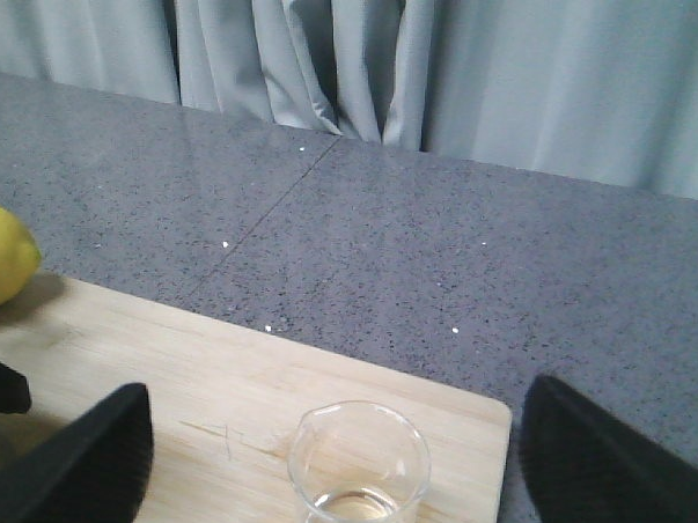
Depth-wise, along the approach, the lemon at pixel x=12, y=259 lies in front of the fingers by 20.2 centimetres.
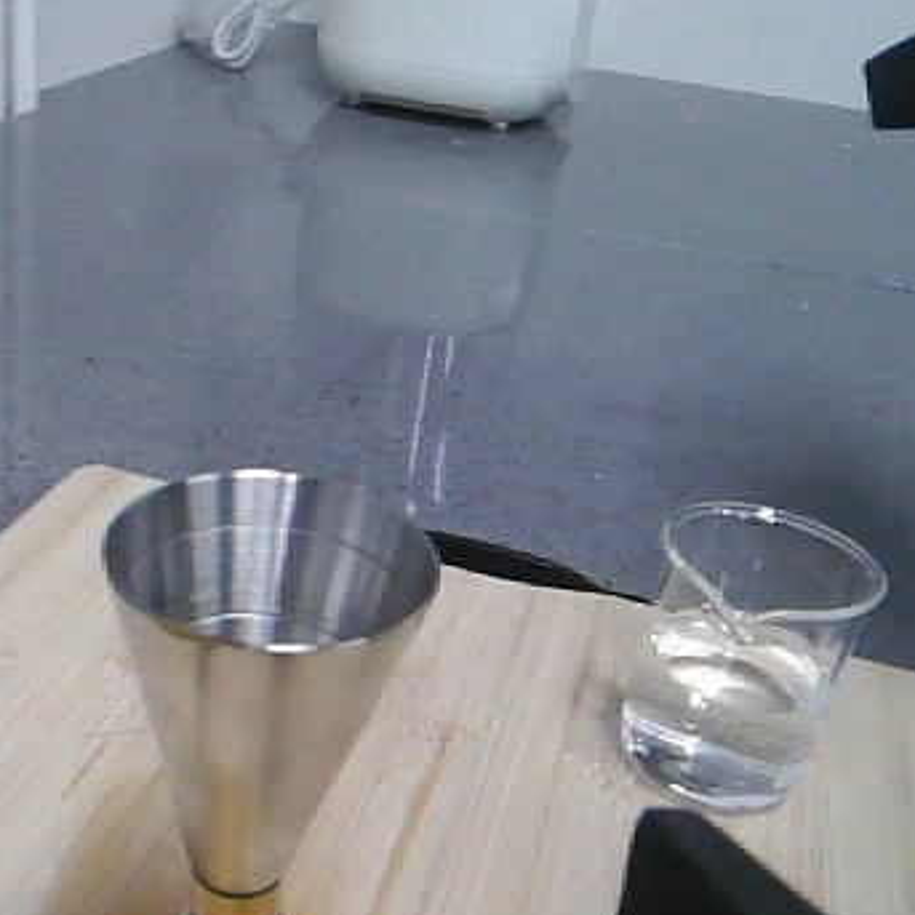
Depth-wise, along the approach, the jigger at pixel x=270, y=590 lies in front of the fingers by 8.8 centimetres.
